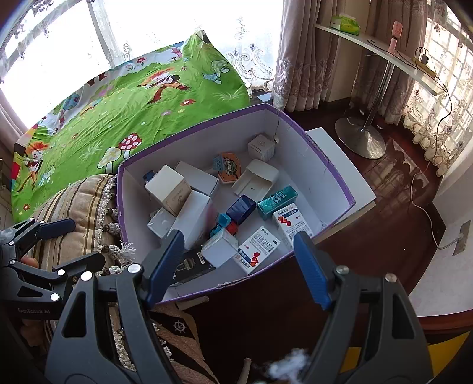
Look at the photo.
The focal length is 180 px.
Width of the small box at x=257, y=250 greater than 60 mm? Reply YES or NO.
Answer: NO
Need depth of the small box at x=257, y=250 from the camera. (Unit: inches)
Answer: That's 10.1 in.
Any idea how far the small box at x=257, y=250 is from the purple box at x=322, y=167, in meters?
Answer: Approximately 0.159 m.
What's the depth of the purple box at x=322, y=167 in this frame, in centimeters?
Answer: 25.7 cm from the camera.
